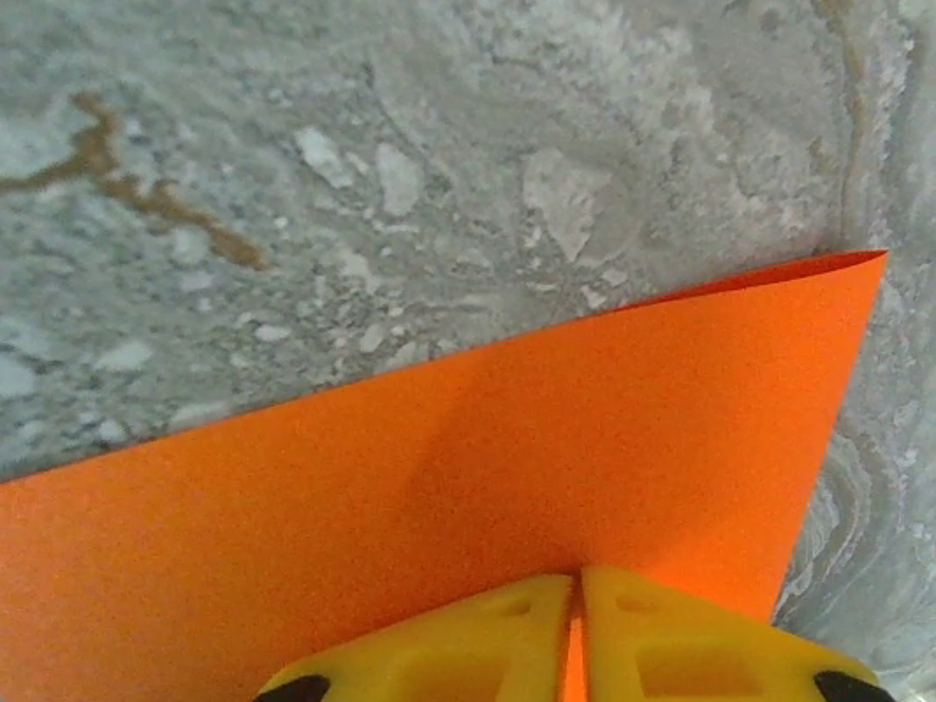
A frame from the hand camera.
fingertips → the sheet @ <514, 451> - 3 centimeters.
